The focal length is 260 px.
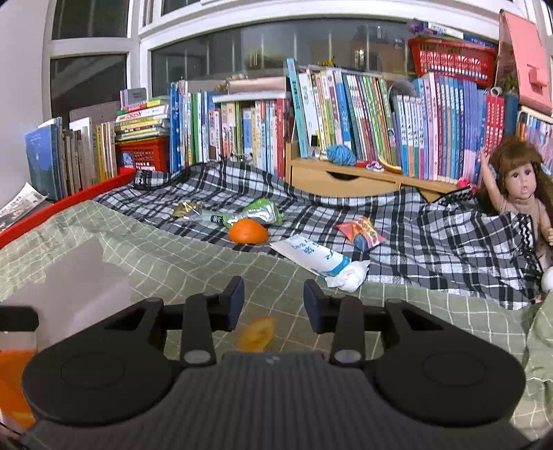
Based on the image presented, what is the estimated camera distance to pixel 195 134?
2.163 feet

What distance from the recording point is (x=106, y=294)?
0.170 metres

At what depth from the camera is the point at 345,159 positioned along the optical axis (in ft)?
1.741

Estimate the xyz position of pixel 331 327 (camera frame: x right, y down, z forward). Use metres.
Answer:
(0.022, 0.040, 0.089)

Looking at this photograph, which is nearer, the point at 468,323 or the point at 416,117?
the point at 468,323

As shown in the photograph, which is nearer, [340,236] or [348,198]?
[340,236]

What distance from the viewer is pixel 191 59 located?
861mm

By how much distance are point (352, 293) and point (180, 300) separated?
0.693 ft

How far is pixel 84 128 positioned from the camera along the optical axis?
0.584 metres

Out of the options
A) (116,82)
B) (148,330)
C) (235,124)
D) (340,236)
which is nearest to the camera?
(148,330)

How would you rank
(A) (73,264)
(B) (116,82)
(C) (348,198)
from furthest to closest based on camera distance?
(B) (116,82) > (C) (348,198) > (A) (73,264)

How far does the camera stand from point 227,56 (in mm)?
807

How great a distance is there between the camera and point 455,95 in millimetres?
389

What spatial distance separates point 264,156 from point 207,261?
0.351m

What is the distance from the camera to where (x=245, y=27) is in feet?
2.393

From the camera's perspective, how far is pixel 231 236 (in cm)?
42.5

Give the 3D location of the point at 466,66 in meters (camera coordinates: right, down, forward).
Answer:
(0.410, -0.328, 0.357)

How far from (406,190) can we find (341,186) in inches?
5.52

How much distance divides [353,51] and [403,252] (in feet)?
2.081

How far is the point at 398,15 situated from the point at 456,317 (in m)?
0.706

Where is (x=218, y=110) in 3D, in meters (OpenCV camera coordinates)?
(-0.144, -0.286, 0.616)

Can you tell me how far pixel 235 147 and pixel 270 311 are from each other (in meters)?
0.485
